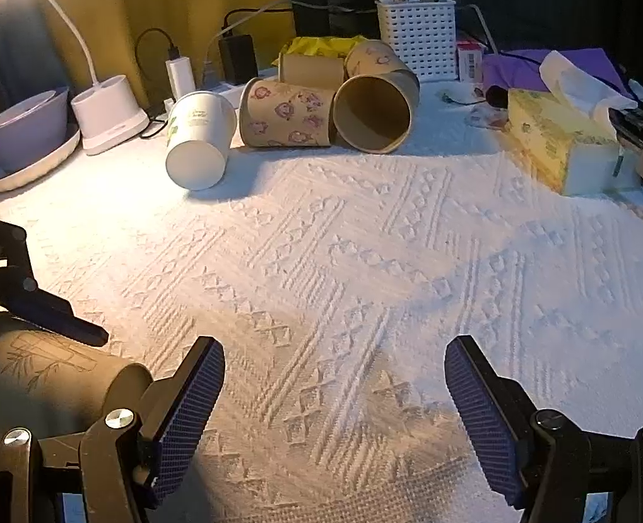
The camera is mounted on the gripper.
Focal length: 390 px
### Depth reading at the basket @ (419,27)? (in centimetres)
I'd say 42.6 centimetres.

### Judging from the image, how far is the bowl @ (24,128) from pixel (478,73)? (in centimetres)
Approximately 60.5 centimetres.

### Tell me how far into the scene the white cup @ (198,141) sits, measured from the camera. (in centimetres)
Close to 29.7 centimetres.

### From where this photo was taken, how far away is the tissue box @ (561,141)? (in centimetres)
Somewhere near 23.8 centimetres.

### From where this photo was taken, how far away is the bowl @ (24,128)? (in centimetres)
Roughly 36.7 centimetres.

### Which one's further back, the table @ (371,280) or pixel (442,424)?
The table @ (371,280).

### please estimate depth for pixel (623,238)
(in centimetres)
Roughly 21.1 centimetres.

